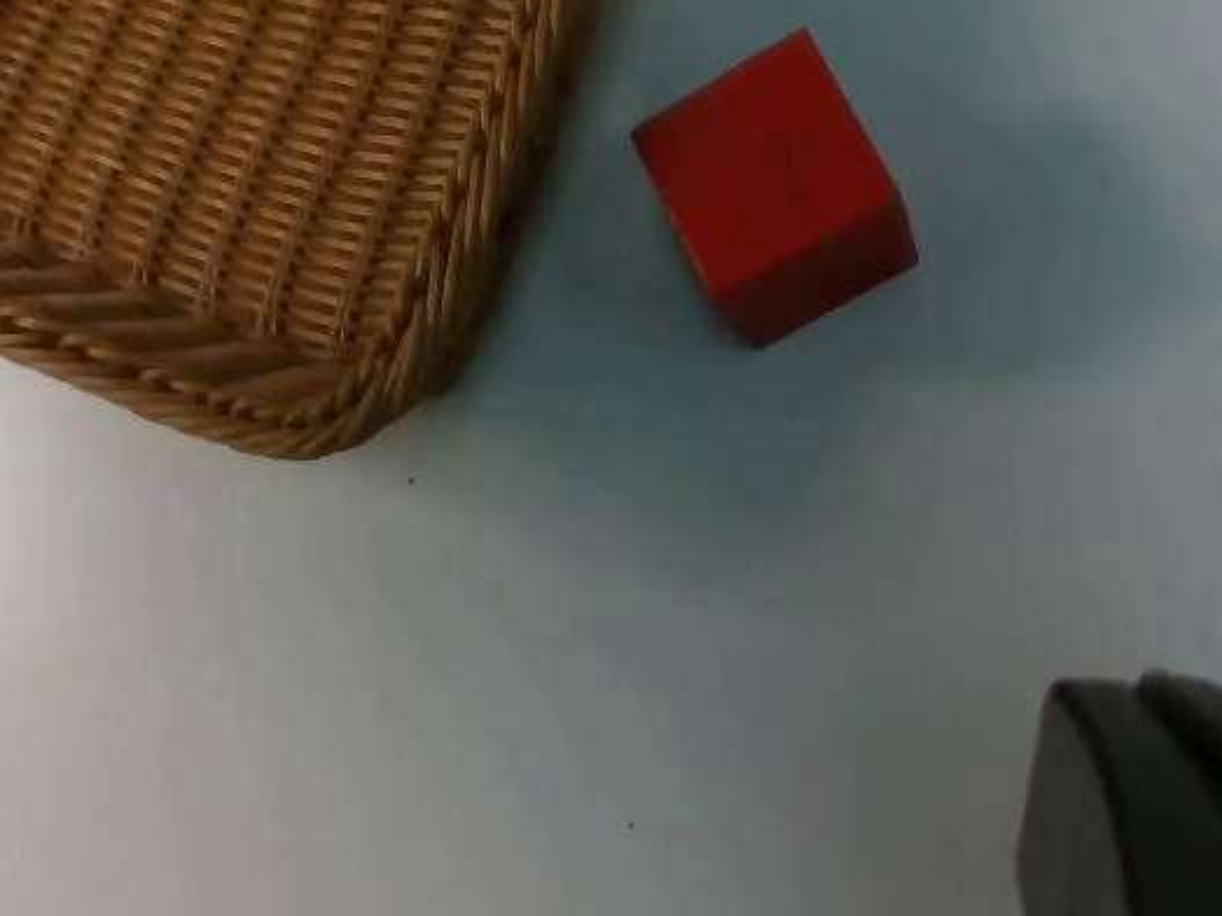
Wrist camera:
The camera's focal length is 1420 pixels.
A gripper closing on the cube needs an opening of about 4.8 cm.
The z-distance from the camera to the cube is 32.6 cm.
